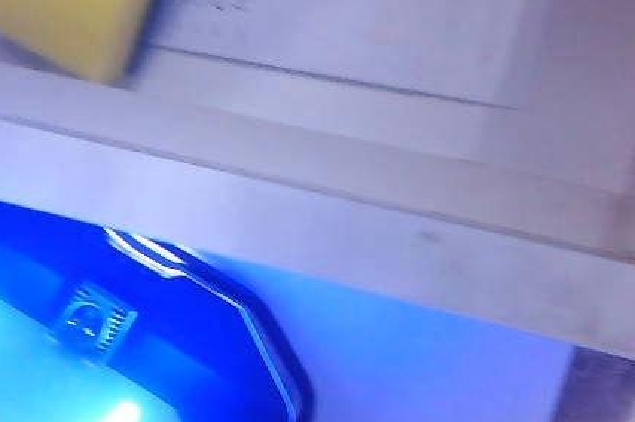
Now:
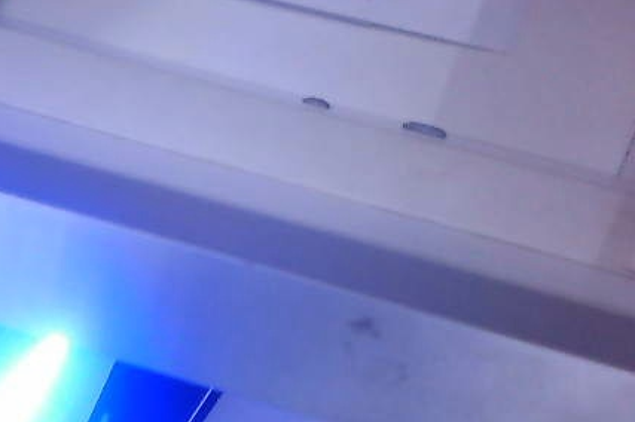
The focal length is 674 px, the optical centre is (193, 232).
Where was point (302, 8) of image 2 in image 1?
[364, 83]
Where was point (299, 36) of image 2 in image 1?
[363, 103]
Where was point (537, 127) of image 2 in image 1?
[554, 165]
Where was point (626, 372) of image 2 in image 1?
[598, 260]
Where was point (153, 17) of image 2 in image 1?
[251, 93]
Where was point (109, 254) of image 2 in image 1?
[272, 203]
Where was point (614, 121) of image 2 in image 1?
[615, 158]
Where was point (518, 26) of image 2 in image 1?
[531, 89]
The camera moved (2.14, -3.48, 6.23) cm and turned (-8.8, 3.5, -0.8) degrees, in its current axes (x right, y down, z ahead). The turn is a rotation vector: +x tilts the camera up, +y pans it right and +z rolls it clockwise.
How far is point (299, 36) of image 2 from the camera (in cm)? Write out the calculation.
Match in image 1: (363, 103)
Lens distortion: small
Corrected for the turn = (363, 103) rotated by (8.8, -3.5, 0.8) degrees = (328, -4)
Shift in y = -4 - 36 = -40 px
Pixels from centre = -4 - 232 = -236 px
Depth = (focal length · move down - pixels from centre · move ahead) / shift = (674 · (-3.48) - (-236) · 6.23) / (-40) = (-2345.52 - (-1470.28)) / (-40) = -875.24 / (-40) = 21.9 cm
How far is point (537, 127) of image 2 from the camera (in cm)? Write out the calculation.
Match in image 1: (554, 165)
Lens distortion: small
Corrected for the turn = (554, 165) rotated by (8.8, -3.5, 0.8) degrees = (513, 67)
Shift in y = 67 - 127 = -60 px
Pixels from centre = 67 - 232 = -165 px
Depth = (focal length · move down - pixels from centre · move ahead) / shift = (674 · (-3.48) - (-165) · 6.23) / (-60) = (-2345.52 - (-1027.95)) / (-60) = -1317.57 / (-60) = 22.0 cm
